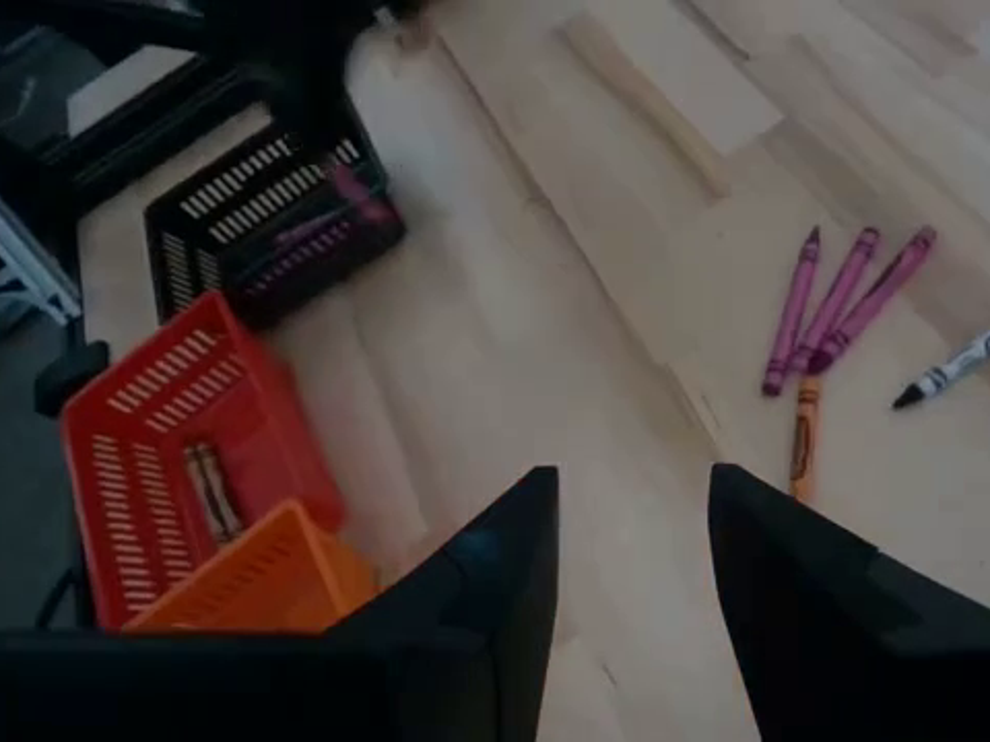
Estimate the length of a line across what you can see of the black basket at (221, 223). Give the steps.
Real span: about 16.6 cm
Edge pixels: (157, 297), (376, 157)
Apparent span = sqrt((376 - 157)^2 + (297 - 157)^2) = 260 px
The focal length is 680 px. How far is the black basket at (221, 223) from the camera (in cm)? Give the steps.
Distance from the camera = focal length * real span / apparent span = 680 * 16.6 / 260 = 43.4 cm
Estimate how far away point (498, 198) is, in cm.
41.5
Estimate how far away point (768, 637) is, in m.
0.082
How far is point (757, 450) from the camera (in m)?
0.301
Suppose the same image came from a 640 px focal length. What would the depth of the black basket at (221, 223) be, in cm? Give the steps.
Distance from the camera = focal length * real span / apparent span = 640 * 16.6 / 260 = 40.9 cm
